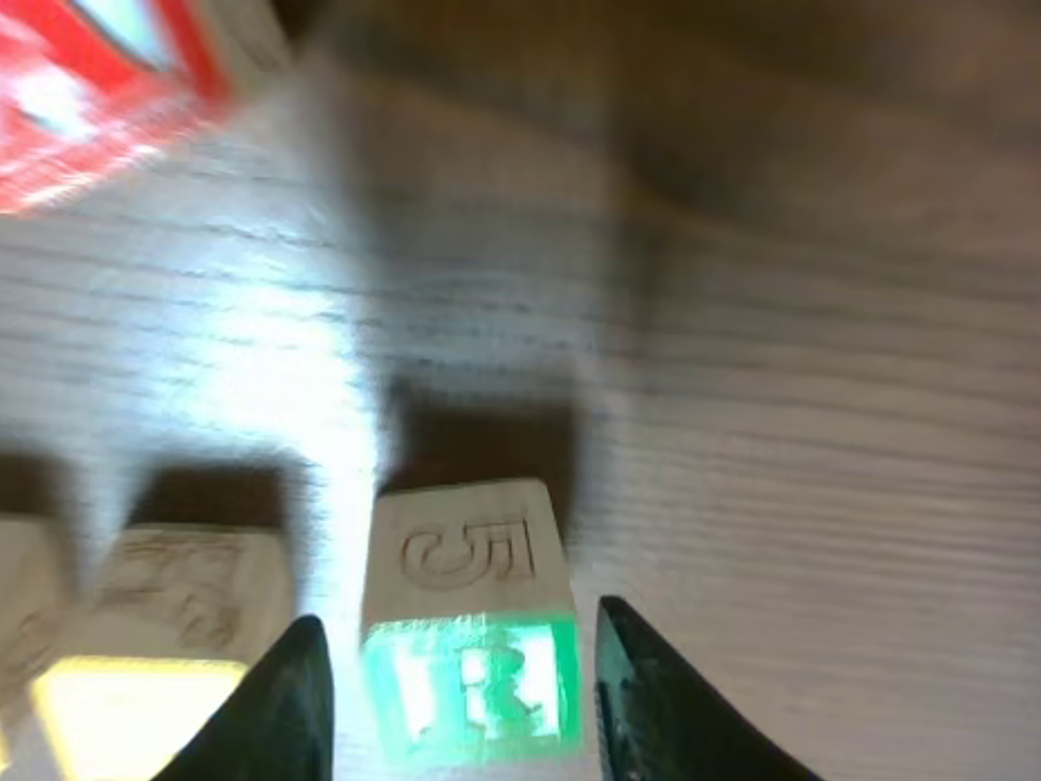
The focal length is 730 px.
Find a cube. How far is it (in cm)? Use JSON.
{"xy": [472, 625], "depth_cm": 9.5}
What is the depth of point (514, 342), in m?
0.110
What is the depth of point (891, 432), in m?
0.119
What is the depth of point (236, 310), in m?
0.108
